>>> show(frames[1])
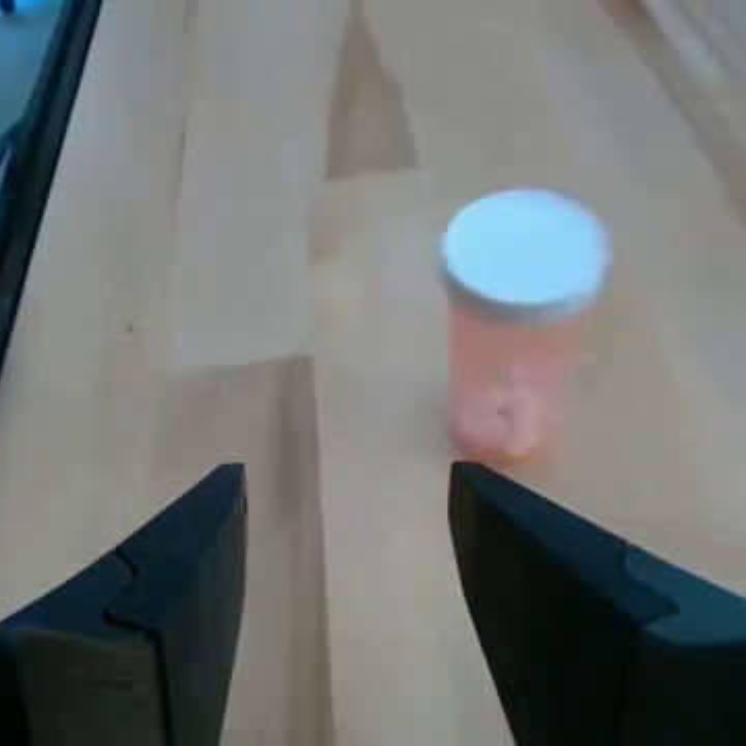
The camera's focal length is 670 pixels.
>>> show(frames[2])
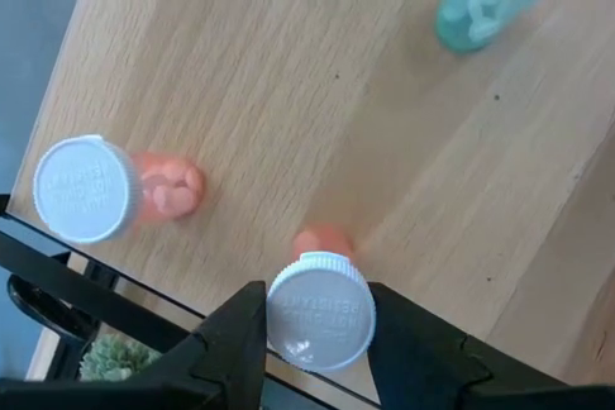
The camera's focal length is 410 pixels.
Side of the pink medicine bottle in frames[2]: left.
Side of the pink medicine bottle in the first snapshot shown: right.
